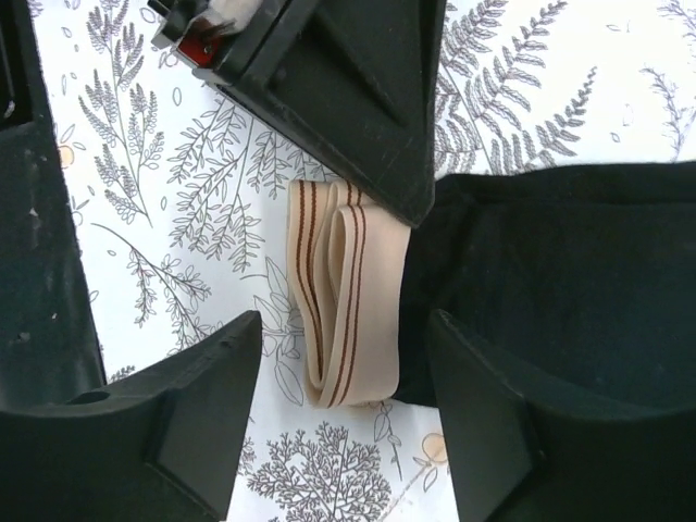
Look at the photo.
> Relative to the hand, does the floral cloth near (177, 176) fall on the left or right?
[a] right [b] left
[b]
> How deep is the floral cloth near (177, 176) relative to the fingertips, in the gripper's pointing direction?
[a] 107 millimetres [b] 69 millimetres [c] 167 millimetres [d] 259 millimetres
[b]
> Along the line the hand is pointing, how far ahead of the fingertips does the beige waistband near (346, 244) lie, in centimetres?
1.0 centimetres
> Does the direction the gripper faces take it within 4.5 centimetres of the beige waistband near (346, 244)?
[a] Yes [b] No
[a]
